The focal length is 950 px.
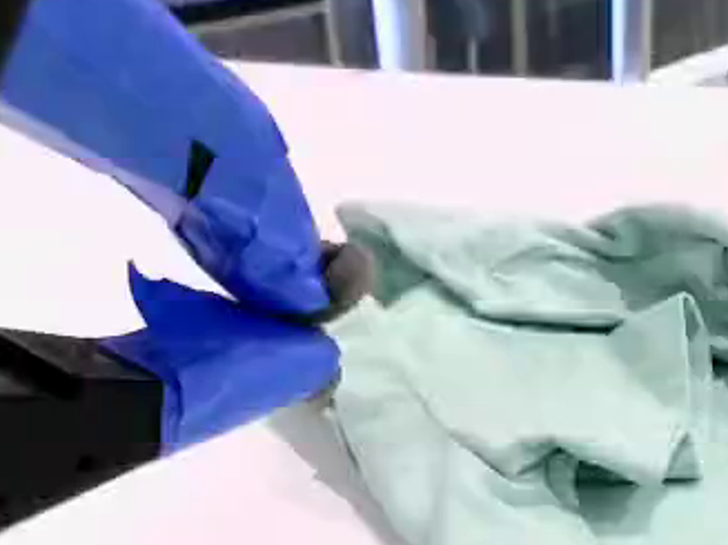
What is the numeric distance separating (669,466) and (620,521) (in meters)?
0.018

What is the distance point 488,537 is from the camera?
0.174m

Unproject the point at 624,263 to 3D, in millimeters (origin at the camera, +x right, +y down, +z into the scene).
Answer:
(74, -3, 267)

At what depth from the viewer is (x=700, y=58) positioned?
2.819 m

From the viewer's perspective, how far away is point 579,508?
0.187 meters

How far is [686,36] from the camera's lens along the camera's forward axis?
2.770 meters

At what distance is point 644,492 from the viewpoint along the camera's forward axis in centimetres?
18.9

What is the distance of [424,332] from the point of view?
259 mm

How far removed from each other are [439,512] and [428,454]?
19 millimetres

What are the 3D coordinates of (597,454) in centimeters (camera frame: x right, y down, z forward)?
(4.7, 4.1, 18.8)

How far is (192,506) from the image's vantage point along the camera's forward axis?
8.39 inches

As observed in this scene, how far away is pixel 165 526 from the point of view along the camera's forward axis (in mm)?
206

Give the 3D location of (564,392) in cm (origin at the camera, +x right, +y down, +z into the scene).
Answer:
(4.7, 3.1, 22.1)

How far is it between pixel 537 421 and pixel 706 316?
63mm

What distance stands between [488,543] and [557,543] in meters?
0.013

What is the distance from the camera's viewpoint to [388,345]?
25.3 centimetres
